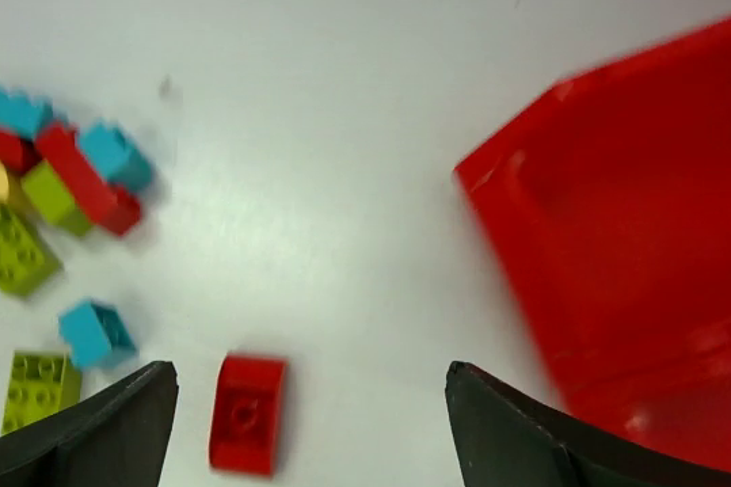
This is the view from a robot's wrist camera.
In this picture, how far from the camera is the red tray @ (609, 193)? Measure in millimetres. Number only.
281
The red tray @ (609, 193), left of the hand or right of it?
right
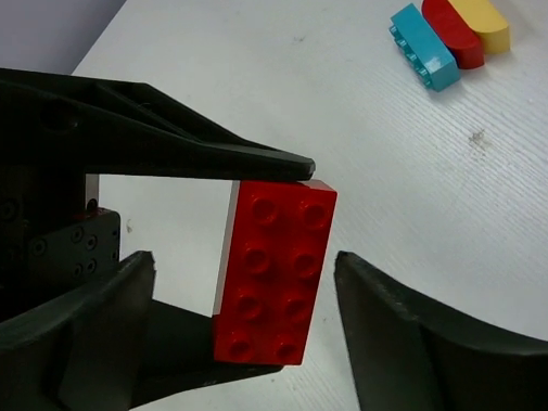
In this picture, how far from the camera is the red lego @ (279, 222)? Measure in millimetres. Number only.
134
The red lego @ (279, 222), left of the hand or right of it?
right
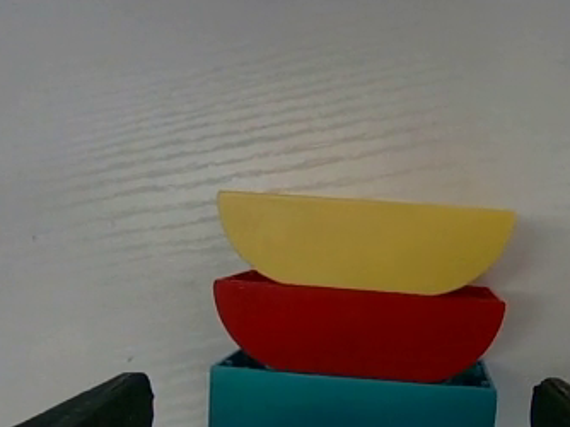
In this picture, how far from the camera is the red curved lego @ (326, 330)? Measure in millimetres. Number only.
144
